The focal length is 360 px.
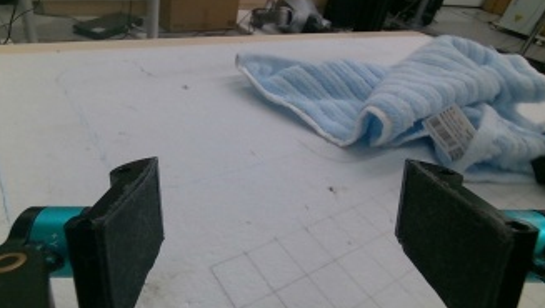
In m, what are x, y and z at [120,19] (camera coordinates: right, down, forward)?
(-0.915, -0.813, 2.132)

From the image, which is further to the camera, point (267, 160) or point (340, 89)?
point (340, 89)

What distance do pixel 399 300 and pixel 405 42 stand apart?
0.52m

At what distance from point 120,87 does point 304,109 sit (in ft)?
0.49

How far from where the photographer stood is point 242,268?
166 millimetres

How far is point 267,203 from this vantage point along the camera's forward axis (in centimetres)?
20.8

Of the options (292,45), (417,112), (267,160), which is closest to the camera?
(267,160)

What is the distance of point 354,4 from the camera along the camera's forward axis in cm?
268.3

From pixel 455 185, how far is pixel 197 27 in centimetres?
249.0

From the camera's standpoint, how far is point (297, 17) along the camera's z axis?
2446mm

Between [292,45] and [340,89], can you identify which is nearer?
[340,89]

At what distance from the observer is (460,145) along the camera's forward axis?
276mm

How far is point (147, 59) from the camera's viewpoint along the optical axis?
0.34 metres

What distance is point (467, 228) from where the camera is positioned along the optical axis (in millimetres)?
77

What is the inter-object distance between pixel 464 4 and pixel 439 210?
4.70m

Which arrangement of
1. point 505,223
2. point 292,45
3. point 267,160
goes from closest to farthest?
point 505,223
point 267,160
point 292,45

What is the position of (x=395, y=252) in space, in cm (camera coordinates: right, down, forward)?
(6.6, 5.3, 19.9)

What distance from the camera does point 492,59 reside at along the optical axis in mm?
325

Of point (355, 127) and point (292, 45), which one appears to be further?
point (292, 45)

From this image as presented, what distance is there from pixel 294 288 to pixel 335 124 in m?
0.17

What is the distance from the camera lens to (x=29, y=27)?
1468mm

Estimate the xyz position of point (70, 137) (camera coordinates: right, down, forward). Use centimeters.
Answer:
(-12.6, -1.1, 21.7)

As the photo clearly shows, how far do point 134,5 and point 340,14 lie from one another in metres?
1.47
